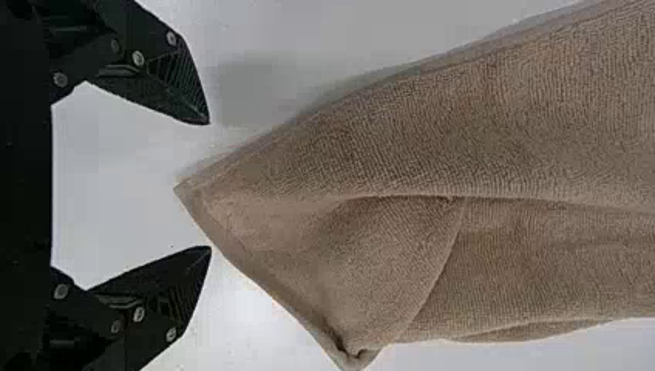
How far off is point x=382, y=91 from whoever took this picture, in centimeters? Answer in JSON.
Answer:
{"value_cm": 19.0}
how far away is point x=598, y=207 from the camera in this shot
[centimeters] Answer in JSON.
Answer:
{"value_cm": 20.7}
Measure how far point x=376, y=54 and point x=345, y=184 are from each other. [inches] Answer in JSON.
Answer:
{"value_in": 3.0}
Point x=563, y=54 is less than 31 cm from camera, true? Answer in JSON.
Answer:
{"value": true}
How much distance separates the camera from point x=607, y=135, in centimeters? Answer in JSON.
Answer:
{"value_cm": 19.6}
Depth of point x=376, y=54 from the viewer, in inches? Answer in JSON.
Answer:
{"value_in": 7.6}
